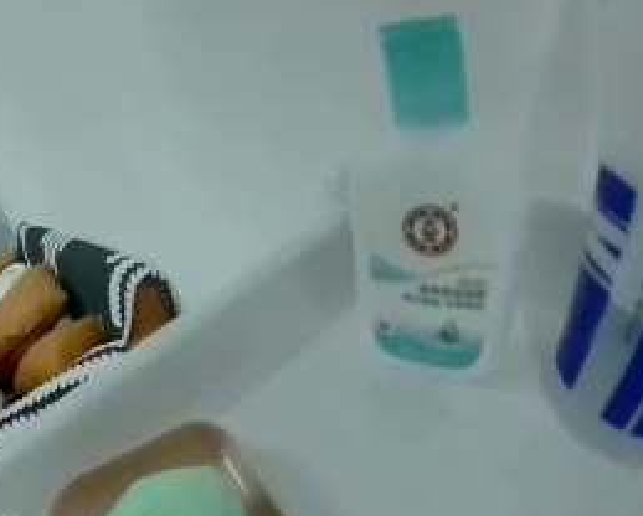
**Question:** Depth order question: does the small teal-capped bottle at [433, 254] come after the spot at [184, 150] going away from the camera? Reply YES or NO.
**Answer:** NO.

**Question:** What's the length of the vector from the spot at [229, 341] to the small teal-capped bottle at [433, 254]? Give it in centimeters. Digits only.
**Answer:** 9.9

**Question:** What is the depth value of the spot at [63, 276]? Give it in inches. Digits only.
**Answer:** 34.8

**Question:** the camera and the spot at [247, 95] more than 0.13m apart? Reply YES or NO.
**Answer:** YES.

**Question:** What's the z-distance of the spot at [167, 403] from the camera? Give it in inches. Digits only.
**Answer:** 5.8

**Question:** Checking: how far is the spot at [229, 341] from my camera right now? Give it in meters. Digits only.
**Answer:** 0.178

